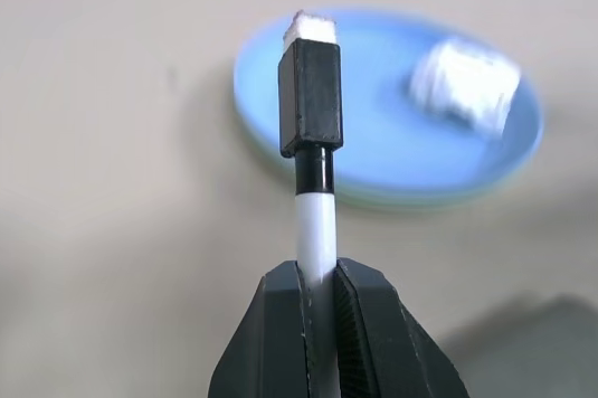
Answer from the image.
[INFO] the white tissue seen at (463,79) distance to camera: 27.5 centimetres
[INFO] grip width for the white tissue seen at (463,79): 6.4 centimetres
